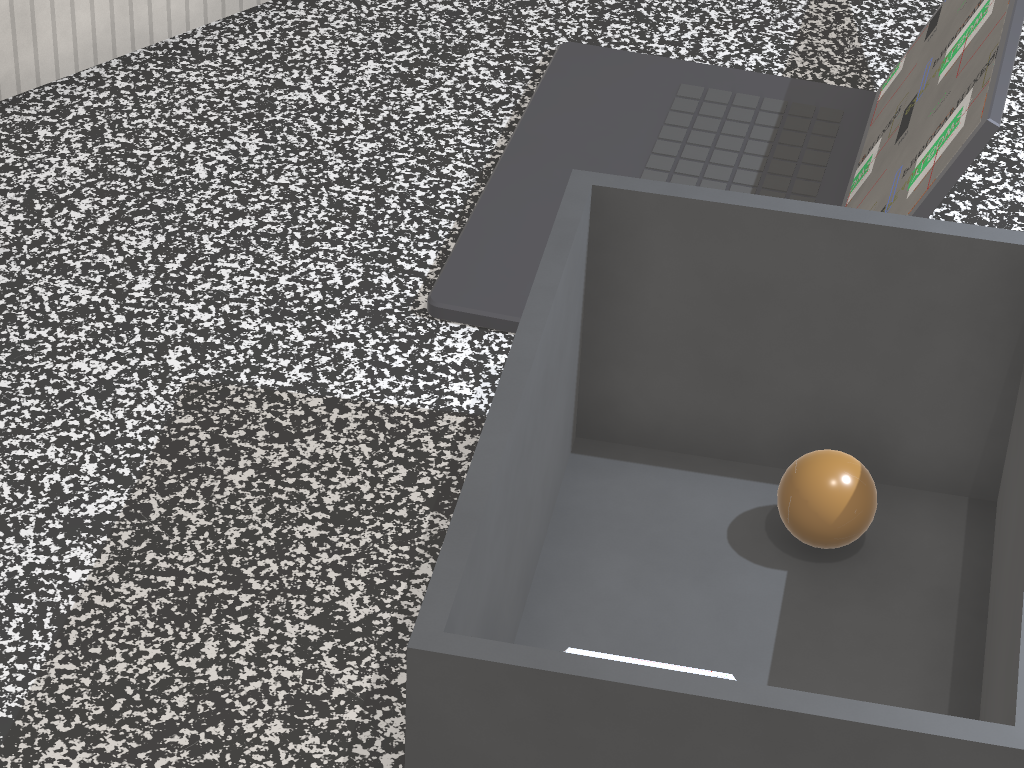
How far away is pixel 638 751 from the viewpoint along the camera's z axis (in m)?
1.07

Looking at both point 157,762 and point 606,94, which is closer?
point 157,762

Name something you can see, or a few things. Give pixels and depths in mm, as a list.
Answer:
- ball (827,499): 1350 mm

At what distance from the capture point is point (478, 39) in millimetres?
1817

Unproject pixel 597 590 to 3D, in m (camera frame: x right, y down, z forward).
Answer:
(0.044, 0.107, 1.351)

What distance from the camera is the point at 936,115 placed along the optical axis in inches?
59.30

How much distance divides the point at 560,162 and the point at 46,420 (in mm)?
397

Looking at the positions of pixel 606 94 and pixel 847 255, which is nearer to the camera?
pixel 847 255

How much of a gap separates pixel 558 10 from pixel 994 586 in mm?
679

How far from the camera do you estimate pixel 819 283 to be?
136.2 cm

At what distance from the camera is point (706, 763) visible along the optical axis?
1.07m

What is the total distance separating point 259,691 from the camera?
128.5 centimetres

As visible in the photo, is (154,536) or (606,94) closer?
(154,536)

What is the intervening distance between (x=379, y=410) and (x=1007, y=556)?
0.39 m

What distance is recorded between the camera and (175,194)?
5.391 ft

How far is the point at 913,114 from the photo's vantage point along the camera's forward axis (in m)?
1.58

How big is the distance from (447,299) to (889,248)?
0.31m

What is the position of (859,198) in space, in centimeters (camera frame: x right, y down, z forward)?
(21.3, -11.4, 159.2)
